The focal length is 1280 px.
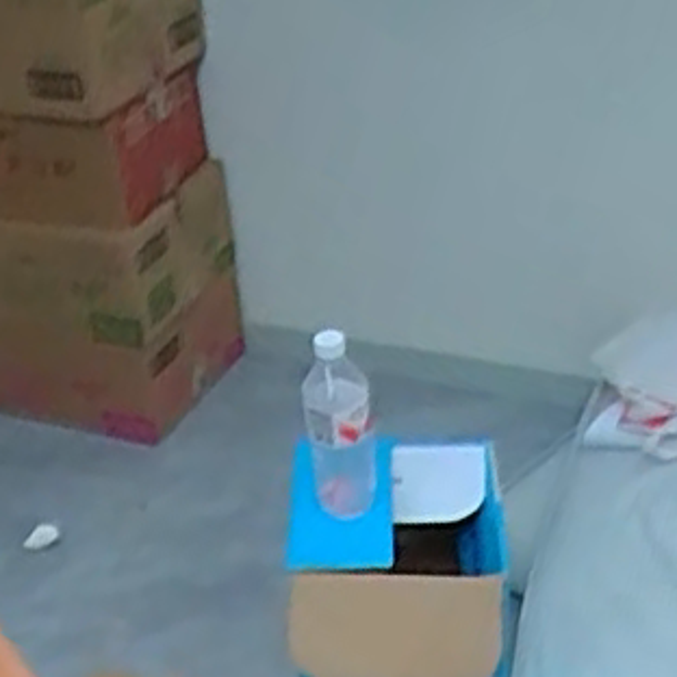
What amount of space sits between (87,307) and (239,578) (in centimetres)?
44.5

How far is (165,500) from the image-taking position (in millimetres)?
1818

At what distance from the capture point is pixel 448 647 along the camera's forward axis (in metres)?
1.239

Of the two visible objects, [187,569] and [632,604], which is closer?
[632,604]

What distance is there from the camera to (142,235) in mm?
1793

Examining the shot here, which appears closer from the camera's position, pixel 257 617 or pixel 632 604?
pixel 632 604

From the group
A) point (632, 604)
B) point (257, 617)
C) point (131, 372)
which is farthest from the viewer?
point (131, 372)

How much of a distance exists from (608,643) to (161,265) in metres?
0.758

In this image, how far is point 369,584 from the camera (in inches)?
49.37

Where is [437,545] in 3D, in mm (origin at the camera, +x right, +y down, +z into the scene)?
(106, 222, 1356)

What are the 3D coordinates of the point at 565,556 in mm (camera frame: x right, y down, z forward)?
(285, 275, 1596)

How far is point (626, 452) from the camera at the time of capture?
162.1 centimetres

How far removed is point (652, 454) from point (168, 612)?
0.692 m

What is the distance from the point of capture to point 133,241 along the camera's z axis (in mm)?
1722

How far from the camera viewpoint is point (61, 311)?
1.862 meters

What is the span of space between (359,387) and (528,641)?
0.501 m

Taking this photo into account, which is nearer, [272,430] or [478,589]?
[478,589]

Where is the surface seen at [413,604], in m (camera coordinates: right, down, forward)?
(0.074, 0.261, 1.243)

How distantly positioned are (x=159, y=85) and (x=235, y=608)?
0.714 meters

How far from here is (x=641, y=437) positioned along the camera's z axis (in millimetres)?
1604

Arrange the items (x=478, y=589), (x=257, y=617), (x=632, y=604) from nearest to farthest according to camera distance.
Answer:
(x=478, y=589), (x=632, y=604), (x=257, y=617)

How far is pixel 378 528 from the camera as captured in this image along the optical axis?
131.5cm

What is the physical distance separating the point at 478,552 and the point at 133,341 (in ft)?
2.432
